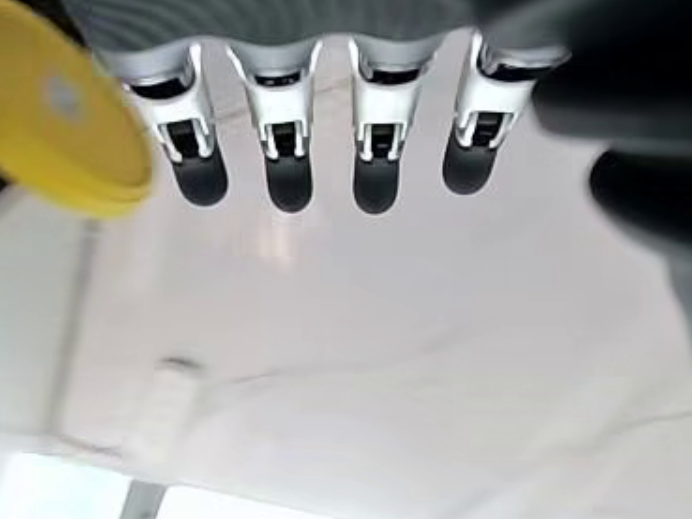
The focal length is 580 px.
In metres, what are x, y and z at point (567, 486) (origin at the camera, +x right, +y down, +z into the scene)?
(0.295, 0.303, 0.784)

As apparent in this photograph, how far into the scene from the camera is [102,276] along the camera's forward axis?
695mm

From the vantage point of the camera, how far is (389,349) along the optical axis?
2.380ft

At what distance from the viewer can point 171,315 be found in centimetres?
71.4

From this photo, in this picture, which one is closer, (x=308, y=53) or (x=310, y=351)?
(x=308, y=53)

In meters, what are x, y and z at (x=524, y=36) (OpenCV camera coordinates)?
(0.023, -0.028, 0.075)

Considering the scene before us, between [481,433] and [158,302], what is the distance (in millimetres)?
441

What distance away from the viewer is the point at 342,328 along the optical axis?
28.28 inches

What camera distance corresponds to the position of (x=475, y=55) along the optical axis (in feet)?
0.392

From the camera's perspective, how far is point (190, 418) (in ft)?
2.498

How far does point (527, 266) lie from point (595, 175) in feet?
2.041

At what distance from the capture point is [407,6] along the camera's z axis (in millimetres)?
87

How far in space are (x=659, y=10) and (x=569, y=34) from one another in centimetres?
1.0

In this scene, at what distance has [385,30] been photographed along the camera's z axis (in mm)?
96

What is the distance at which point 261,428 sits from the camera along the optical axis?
2.507 ft

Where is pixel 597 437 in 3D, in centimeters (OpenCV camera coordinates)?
(32.4, 23.0, 75.9)

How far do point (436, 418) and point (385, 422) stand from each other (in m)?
0.065

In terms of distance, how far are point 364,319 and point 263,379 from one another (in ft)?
0.501

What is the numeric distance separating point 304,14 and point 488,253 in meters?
0.619
